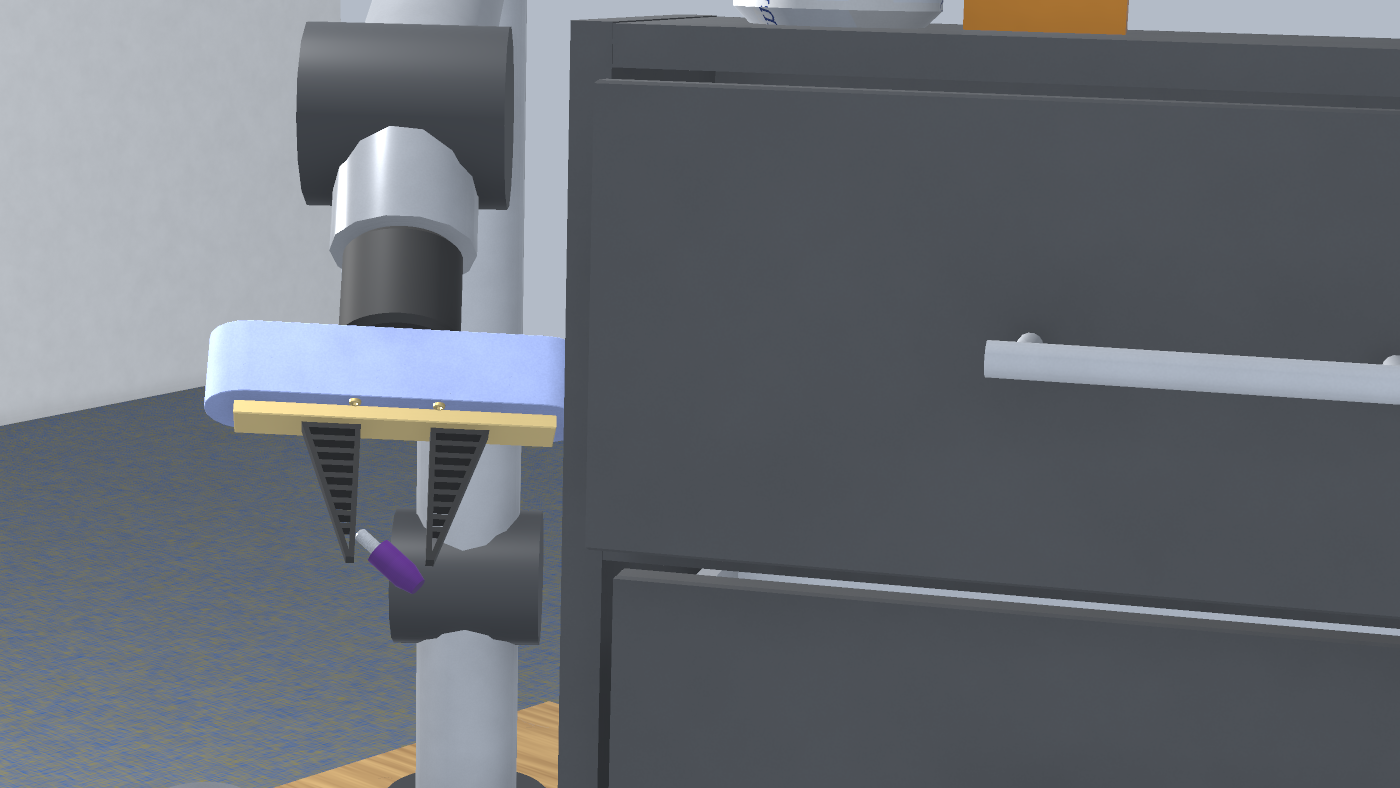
Q: What is the distance between the camera and the plug at pixel (391, 562) (centimetres)?
A: 92.3
Q: What distance is the spot at (405, 654) from the camera at (centimetres)?
A: 390.8
Q: How do the spot at (1148, 755) and the spot at (222, 458) compare, which is closer to the camera?
A: spot at (1148, 755)
